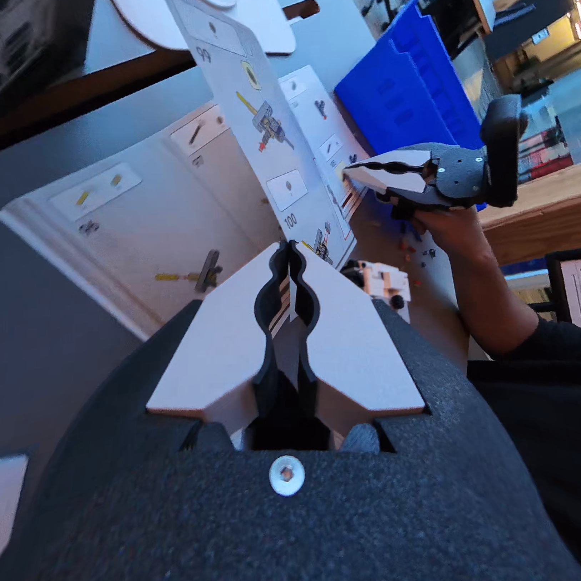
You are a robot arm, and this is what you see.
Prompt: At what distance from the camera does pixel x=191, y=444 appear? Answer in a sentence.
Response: Pixel x=191, y=444 sits 6.0 cm from the camera.

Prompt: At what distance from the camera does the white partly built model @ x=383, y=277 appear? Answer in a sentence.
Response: The white partly built model @ x=383, y=277 sits 26.6 cm from the camera.

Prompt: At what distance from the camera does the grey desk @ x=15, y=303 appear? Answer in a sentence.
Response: The grey desk @ x=15, y=303 sits 14.9 cm from the camera.

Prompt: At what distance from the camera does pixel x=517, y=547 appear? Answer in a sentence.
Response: Pixel x=517, y=547 sits 4.4 cm from the camera.

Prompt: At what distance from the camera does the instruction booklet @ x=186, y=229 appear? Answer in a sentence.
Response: The instruction booklet @ x=186, y=229 sits 21.3 cm from the camera.

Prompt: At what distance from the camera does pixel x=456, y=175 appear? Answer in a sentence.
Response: Pixel x=456, y=175 sits 31.7 cm from the camera.

